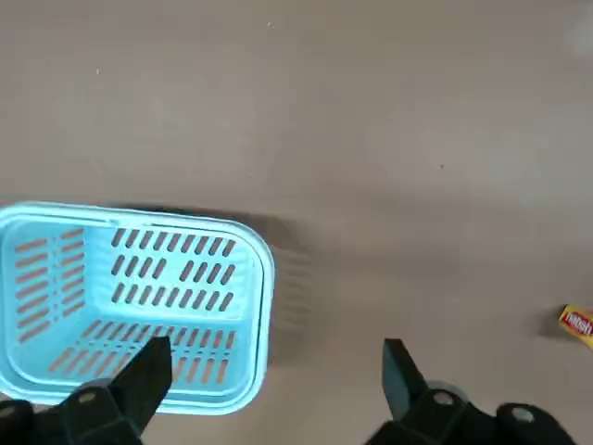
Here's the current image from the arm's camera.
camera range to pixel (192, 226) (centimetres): 39
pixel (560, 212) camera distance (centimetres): 58
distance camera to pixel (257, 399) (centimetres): 62
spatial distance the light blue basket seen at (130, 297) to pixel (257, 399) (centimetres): 28
